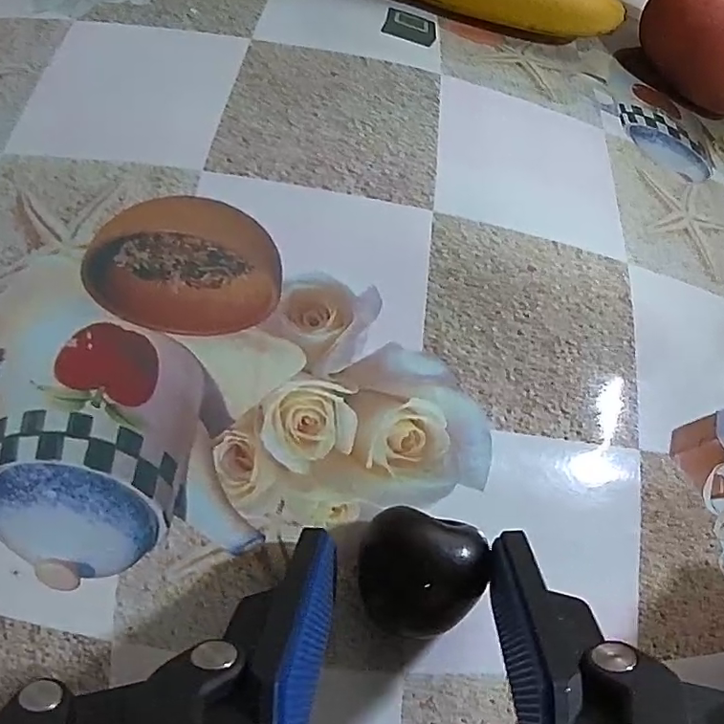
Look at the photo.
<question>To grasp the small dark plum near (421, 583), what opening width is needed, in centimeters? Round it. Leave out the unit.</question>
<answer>3</answer>
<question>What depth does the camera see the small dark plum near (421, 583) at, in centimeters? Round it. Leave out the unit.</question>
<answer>11</answer>
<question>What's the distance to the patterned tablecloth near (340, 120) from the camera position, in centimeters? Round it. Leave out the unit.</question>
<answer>17</answer>
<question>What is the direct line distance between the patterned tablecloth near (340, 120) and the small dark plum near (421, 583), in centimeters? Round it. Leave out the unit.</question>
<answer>14</answer>
